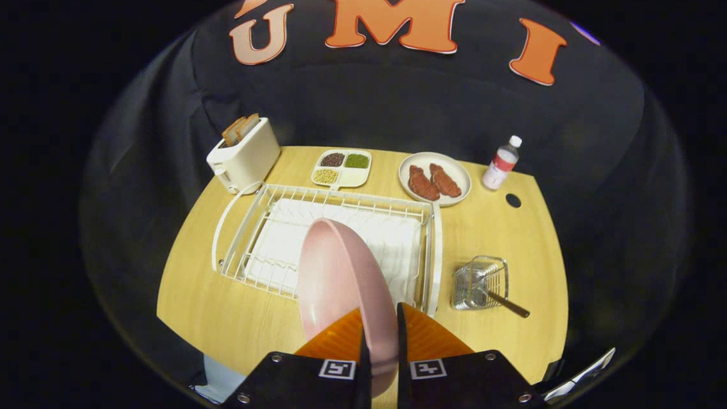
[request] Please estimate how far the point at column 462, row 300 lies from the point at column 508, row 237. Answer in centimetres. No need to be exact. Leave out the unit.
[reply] 23
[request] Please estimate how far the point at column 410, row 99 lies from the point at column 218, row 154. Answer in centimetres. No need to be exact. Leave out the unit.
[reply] 53
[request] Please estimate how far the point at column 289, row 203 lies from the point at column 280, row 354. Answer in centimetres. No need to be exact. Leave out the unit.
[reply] 44
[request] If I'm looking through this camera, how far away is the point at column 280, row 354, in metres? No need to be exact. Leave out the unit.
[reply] 0.06
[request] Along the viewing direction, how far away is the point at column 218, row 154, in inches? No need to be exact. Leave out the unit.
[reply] 16
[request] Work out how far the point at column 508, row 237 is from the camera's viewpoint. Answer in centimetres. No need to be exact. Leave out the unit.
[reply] 40
